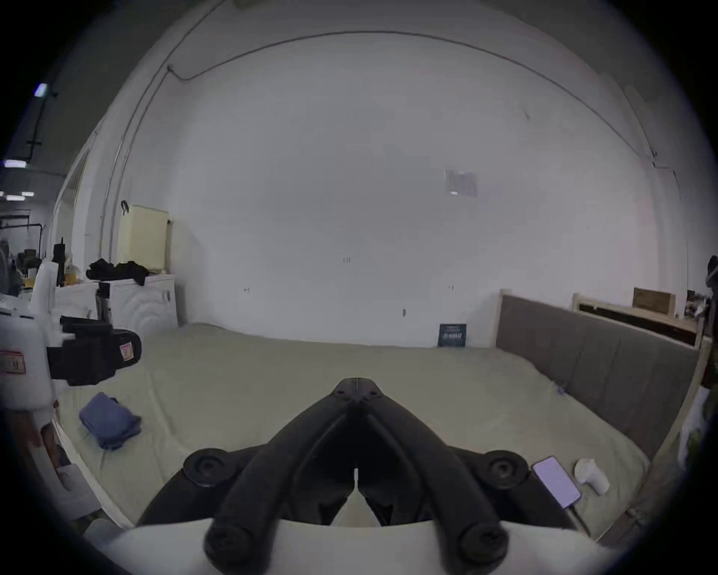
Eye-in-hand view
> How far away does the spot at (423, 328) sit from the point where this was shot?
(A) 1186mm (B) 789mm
(A)
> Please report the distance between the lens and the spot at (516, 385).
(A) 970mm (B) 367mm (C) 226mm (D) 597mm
(D)
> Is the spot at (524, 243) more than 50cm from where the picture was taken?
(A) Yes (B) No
(A)
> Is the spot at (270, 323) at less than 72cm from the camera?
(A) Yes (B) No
(B)
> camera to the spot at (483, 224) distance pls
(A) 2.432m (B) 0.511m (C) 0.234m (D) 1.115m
(D)
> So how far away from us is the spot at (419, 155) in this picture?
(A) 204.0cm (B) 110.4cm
(B)
